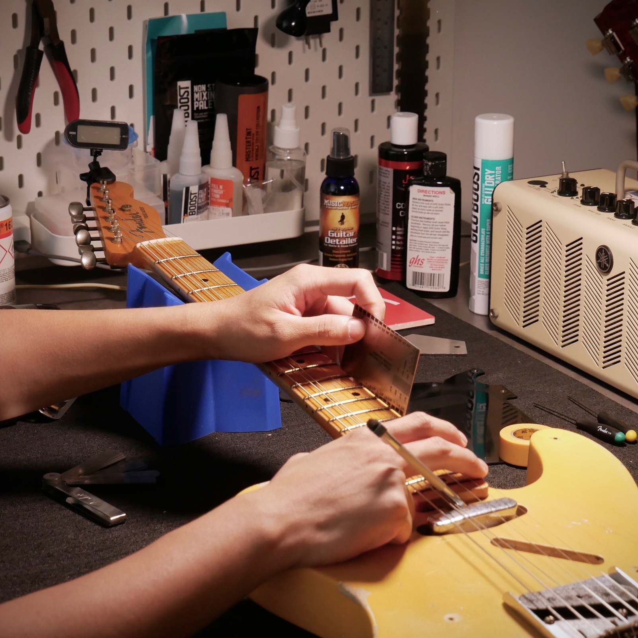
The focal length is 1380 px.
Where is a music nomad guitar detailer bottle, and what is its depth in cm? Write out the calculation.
Pixel: (340, 206)
Endpoints: (338, 267), (340, 128)
Span in pixels = √((340 − 338)² + (267 − 128)²) = 139 px
Real span ≈ 13.5 cm
Distance = focal length × real span / span in pixels = 1380 × 13.5 / 139 = 134.0 cm
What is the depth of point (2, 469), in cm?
106.0
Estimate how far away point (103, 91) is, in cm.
139.4
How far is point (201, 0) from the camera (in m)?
1.405
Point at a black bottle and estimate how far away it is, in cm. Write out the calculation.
Pixel: (433, 230)
Endpoints: (431, 297), (437, 151)
Span in pixels = √((437 − 431)² + (297 − 151)²) = 146 px
Real span ≈ 14.0 cm
Distance = focal length × real span / span in pixels = 1380 × 14.0 / 146 = 132.3 cm
